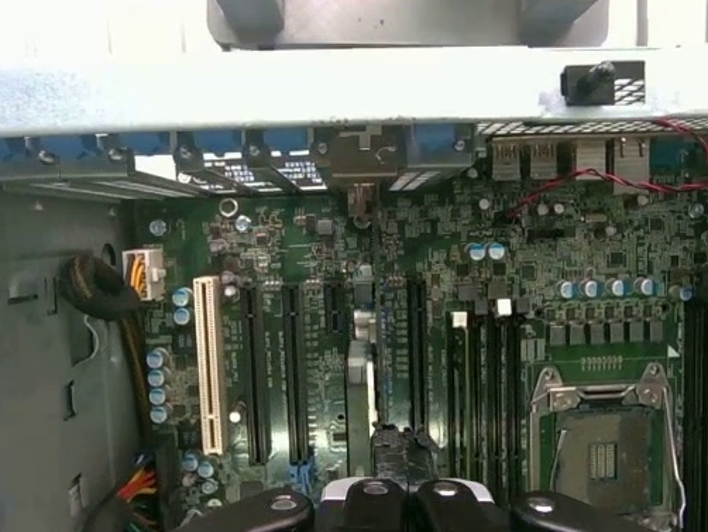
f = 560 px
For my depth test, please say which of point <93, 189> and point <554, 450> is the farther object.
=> Point <554, 450>
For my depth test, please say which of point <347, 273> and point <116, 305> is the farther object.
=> Point <347, 273>
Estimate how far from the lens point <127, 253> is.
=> Approximately 0.255 meters
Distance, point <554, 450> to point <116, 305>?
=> Approximately 0.221 meters
